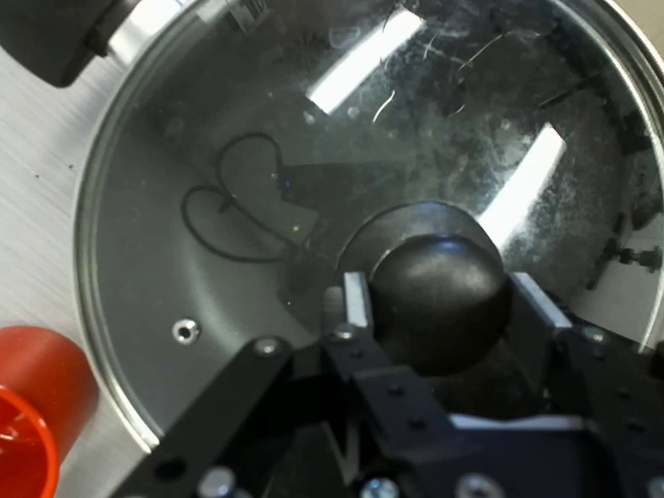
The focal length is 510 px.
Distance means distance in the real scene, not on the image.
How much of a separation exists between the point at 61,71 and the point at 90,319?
3.81 inches

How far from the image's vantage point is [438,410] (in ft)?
0.299

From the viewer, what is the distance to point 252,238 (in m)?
0.205

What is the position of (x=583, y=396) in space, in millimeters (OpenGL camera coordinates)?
(50, -30, -101)

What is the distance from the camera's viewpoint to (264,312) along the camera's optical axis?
20.9 centimetres

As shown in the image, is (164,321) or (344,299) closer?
(344,299)

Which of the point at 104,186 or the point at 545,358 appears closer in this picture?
the point at 545,358

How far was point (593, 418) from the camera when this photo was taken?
91 mm

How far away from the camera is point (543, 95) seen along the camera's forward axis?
19.9cm

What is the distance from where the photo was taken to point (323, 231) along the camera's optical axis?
0.205 meters

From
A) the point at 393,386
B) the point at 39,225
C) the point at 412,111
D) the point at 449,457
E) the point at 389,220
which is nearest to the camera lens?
the point at 449,457

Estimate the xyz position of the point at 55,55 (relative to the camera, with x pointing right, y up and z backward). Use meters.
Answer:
(-0.105, 0.073, -0.195)

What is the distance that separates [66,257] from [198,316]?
15.0 cm

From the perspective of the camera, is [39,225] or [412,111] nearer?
[412,111]

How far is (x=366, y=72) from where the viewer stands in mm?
193

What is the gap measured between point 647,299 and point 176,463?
204mm

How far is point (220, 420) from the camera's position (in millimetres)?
94

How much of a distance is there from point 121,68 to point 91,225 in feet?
0.454

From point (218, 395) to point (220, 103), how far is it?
126 millimetres

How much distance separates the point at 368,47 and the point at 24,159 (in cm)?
22.1

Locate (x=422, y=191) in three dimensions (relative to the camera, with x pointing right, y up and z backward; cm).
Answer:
(3.6, 2.3, -20.3)

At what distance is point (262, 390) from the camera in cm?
10.2

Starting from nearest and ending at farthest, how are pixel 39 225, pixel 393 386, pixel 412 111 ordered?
1. pixel 393 386
2. pixel 412 111
3. pixel 39 225
